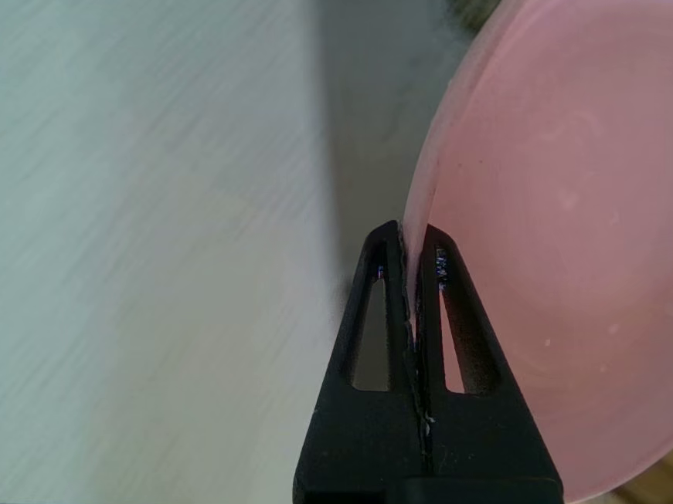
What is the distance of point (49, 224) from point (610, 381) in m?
0.243

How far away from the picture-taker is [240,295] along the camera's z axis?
265 millimetres

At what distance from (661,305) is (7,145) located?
10.85 inches

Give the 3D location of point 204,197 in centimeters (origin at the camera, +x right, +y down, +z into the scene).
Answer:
(-6.4, -2.6, 24.7)

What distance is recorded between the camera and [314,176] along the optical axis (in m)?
0.266

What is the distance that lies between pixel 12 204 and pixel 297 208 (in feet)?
0.415

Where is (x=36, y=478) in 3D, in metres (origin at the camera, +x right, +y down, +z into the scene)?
(-0.144, 0.109, 0.243)

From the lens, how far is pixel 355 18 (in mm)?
261

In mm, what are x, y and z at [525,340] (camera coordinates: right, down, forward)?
(68, 32, 177)

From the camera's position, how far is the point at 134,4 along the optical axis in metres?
0.219

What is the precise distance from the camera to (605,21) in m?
0.150

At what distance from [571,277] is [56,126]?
216 mm

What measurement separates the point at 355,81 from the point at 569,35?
13.7cm

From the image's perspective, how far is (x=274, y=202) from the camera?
261mm

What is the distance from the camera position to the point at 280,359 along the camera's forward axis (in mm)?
280

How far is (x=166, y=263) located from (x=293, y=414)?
0.113 m

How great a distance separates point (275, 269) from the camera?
0.269 m

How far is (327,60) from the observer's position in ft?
0.847

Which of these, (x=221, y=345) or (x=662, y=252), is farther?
(x=221, y=345)

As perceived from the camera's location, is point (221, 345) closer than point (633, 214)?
No
